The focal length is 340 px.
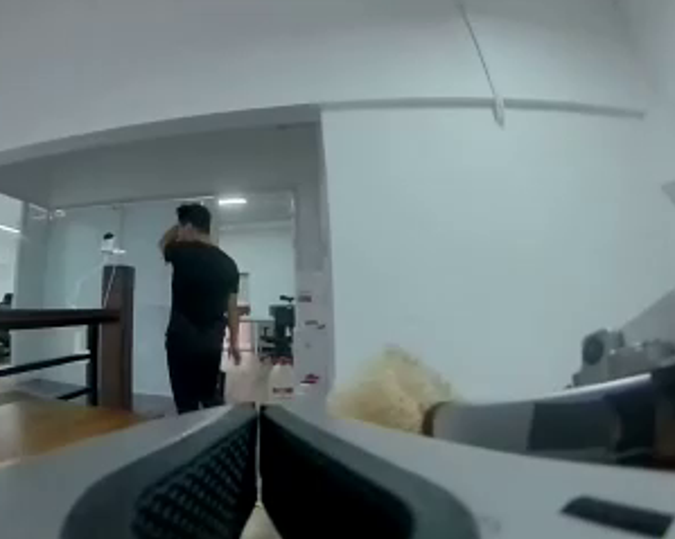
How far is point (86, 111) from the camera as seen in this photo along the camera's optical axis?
175.4cm

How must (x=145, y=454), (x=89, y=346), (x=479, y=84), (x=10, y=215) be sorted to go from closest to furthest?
1. (x=145, y=454)
2. (x=89, y=346)
3. (x=479, y=84)
4. (x=10, y=215)

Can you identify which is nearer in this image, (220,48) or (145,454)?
(145,454)

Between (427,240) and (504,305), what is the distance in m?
0.565

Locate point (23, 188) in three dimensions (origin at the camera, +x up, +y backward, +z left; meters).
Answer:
(0.982, -3.036, 3.879)

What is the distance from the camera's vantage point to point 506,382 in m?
1.866

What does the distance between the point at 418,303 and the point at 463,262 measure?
336 mm

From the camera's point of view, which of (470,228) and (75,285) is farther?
(75,285)

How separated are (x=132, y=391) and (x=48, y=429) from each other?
132.0 cm

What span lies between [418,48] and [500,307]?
5.277ft

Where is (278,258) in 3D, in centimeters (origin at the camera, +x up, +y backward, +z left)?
(13.5, -414.2, 71.3)

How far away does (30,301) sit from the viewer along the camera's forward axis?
330.1 cm

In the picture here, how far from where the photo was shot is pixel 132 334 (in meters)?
1.836

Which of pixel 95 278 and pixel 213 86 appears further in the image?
pixel 95 278

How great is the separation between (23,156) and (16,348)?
9.667 feet

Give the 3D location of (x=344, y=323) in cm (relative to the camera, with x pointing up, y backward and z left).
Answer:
(-28.5, -181.5, -3.9)

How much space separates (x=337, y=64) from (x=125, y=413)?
2075 millimetres

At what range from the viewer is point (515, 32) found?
1983mm

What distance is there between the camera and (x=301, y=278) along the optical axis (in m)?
3.189

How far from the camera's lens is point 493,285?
1.890 m

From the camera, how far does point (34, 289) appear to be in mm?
3383

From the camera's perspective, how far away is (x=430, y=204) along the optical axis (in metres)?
1.892

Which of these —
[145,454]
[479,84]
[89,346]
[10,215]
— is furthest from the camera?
[10,215]
